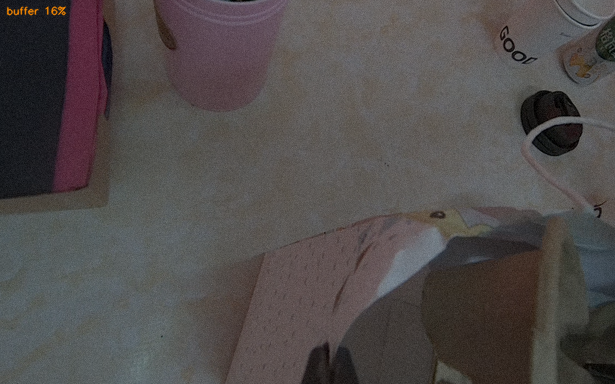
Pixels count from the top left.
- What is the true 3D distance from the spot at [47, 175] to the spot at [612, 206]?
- 60.0 cm.
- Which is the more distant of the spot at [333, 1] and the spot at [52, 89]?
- The spot at [333, 1].
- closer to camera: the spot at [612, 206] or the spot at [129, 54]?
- The spot at [129, 54].
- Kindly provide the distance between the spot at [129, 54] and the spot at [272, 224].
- 21.8 cm.
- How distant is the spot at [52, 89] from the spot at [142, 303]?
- 18.3 cm.
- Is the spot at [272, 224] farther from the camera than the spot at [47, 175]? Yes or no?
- Yes.
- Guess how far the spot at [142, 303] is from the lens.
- 33.1 cm.
